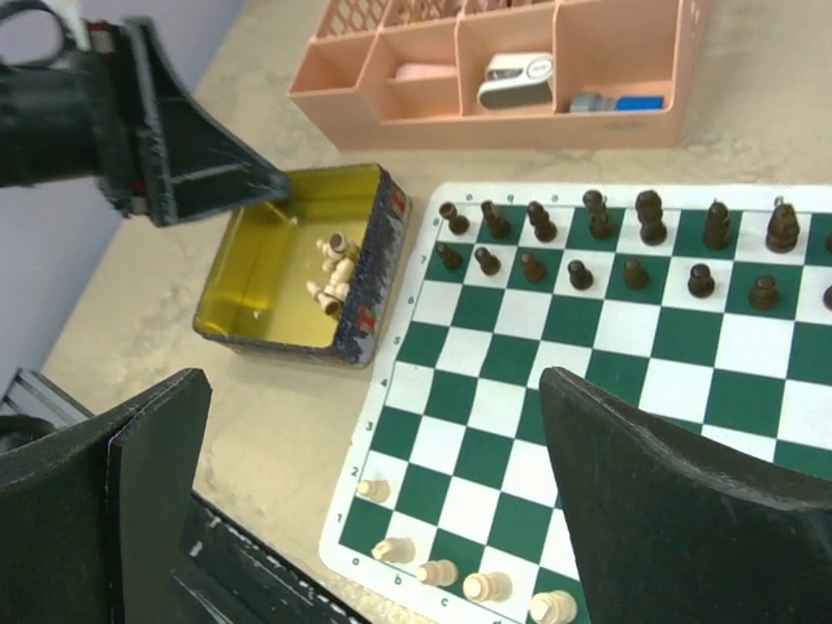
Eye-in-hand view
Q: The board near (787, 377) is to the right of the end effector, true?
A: Yep.
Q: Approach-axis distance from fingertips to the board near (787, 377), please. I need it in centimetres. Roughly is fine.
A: 10 centimetres.
